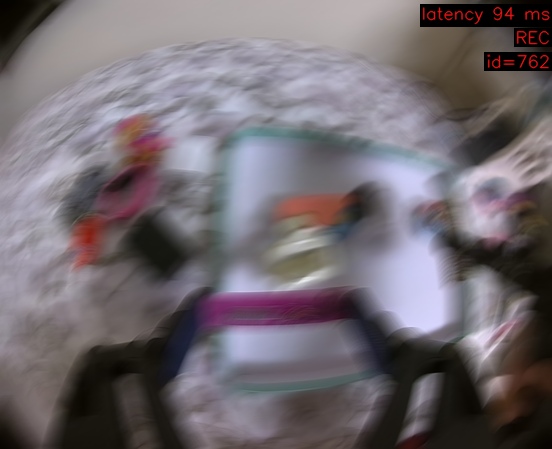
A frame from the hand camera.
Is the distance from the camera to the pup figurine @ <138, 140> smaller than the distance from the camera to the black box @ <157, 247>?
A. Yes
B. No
B
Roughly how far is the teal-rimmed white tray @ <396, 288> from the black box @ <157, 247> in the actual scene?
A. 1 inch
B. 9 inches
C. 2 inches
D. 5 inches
B
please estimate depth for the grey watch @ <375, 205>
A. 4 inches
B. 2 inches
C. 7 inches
C
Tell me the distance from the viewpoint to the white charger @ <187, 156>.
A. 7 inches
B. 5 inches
A
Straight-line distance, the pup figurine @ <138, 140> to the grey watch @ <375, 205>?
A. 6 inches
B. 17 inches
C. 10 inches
C
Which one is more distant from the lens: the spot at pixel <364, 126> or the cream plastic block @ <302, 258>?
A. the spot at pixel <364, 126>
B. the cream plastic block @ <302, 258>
A
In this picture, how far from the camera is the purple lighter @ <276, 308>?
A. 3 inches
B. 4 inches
B
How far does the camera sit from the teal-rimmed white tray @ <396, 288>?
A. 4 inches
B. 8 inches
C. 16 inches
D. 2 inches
B
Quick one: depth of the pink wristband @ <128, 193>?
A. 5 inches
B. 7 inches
B
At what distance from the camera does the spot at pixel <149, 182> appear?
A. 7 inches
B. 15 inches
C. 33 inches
A
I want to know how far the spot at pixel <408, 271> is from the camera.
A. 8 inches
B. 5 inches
A
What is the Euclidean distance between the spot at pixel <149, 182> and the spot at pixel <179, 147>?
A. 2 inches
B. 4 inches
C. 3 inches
A
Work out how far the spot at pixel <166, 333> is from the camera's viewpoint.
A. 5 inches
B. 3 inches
B
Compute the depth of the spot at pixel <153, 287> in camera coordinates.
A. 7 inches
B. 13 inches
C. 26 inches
A
